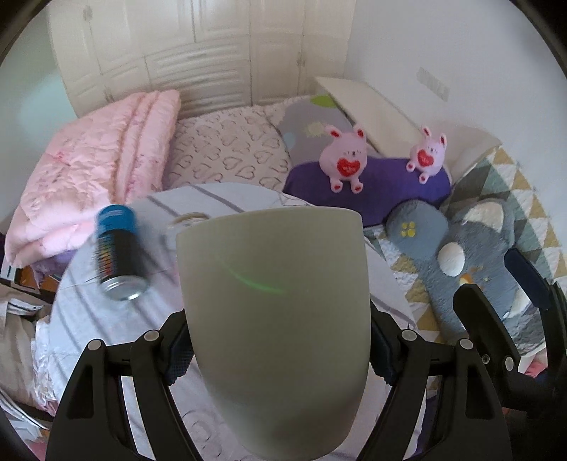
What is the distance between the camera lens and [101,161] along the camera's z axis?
1.998ft

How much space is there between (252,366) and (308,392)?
22 millimetres

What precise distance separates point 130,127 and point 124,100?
0.372m

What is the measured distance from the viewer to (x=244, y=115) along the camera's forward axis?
1.174 meters

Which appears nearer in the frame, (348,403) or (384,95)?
(348,403)

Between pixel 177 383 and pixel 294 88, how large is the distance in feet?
6.394

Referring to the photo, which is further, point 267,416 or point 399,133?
point 399,133

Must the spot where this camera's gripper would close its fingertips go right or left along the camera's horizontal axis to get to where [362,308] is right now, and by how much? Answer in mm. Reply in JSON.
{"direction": "right", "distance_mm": 32}

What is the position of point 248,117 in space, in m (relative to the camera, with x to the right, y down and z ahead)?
(-0.177, -0.686, 1.157)

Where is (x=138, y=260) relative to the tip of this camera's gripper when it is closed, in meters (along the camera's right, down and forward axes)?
(-0.168, -0.003, 0.092)

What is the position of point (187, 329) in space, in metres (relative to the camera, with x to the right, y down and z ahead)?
(-0.039, 0.041, 0.081)

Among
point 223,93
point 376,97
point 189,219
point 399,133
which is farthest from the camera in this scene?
point 223,93

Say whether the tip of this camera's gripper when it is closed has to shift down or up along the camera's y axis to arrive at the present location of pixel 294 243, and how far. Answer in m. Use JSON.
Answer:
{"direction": "up", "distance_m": 0.032}

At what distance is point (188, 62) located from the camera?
1137 mm

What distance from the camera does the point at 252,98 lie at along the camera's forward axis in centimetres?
154.5

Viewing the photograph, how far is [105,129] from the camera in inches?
27.95

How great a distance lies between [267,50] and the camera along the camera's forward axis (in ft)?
3.947

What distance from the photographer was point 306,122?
0.934 m

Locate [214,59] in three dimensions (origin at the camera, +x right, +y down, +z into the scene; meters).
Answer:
(-0.466, -1.278, 1.175)

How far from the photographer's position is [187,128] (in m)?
1.107

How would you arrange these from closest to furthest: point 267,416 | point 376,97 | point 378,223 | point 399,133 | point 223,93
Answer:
point 267,416, point 378,223, point 399,133, point 376,97, point 223,93

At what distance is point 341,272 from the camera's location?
69 millimetres

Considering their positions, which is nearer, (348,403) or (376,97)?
(348,403)

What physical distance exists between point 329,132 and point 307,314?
18.01 inches

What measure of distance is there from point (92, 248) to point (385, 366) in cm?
38.6

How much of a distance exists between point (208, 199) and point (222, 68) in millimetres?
1552

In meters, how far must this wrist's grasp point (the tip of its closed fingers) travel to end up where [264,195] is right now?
0.208
